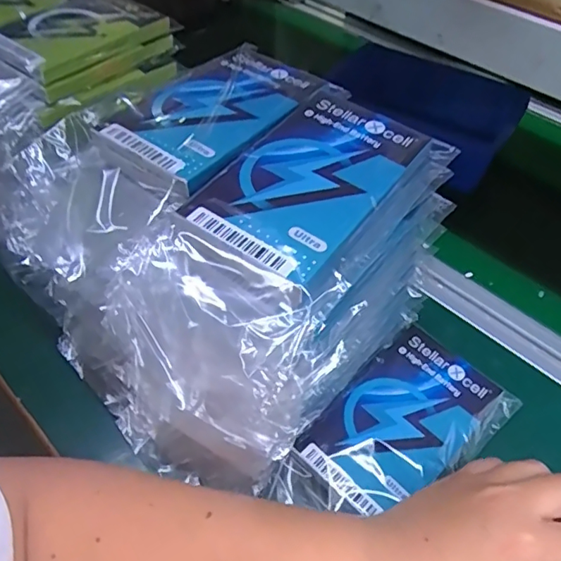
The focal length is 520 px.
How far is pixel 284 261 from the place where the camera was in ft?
0.79

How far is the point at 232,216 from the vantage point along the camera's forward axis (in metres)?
0.25

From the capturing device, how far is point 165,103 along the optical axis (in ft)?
1.03

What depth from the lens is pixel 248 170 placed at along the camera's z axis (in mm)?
277

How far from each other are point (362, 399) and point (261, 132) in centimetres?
18.3

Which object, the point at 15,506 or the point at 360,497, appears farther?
the point at 360,497

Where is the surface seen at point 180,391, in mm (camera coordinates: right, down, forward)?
(-52, 58, 273)

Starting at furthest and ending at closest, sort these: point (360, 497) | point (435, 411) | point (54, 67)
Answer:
point (54, 67) → point (435, 411) → point (360, 497)

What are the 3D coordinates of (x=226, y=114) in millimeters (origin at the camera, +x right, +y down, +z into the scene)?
(-32, -98, 309)

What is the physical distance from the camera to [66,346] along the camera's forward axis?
383 millimetres

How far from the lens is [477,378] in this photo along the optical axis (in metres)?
0.36

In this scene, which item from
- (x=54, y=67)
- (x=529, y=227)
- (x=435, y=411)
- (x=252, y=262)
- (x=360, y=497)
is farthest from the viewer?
(x=529, y=227)

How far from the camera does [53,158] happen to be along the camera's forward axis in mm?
304

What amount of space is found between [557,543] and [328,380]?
0.14m

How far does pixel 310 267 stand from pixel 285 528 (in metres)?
0.14

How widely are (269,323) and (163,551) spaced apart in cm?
12.4

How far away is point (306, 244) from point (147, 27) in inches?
12.03

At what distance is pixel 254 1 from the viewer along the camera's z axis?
0.90m

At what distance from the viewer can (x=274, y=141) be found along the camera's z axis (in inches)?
11.59

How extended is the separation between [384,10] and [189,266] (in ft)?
0.81

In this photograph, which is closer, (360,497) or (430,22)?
(360,497)

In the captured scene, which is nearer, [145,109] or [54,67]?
[145,109]

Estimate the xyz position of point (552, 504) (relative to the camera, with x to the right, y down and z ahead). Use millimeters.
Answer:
(133, 110, 257)
